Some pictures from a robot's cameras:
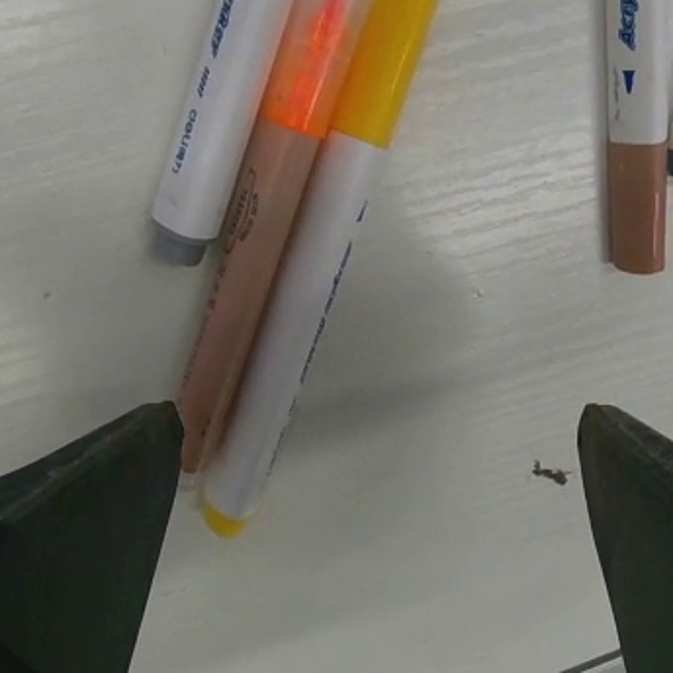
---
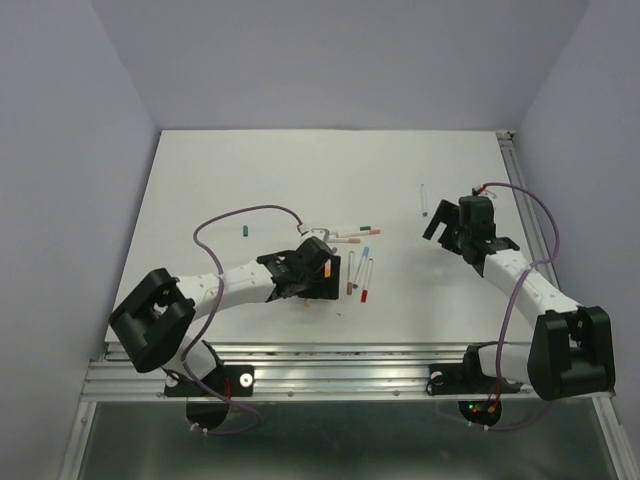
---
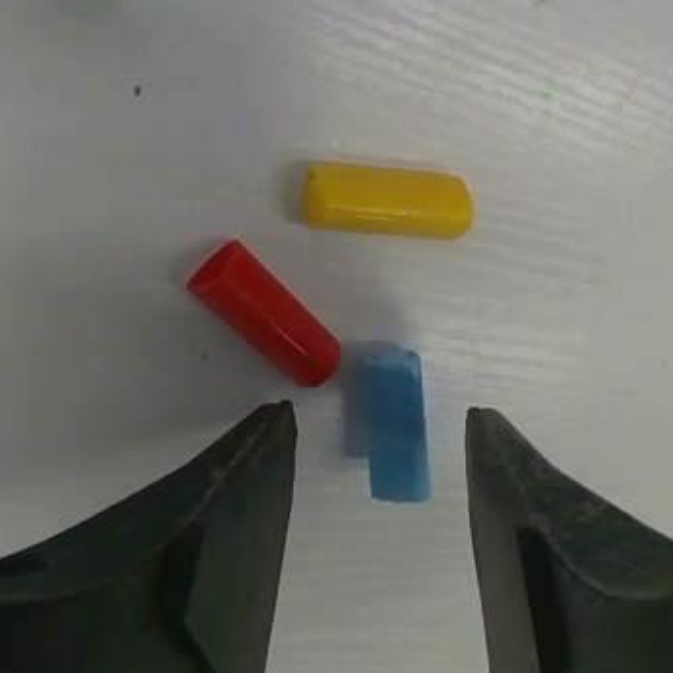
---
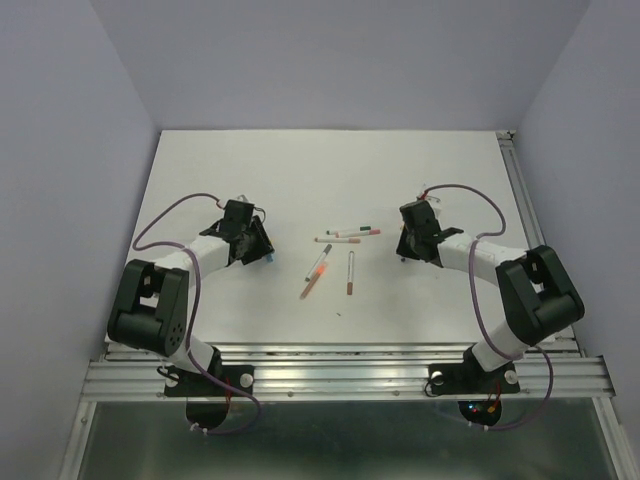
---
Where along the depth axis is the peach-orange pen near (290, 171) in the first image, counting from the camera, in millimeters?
149 mm
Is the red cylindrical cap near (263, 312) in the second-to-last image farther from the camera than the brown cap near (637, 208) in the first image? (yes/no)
no
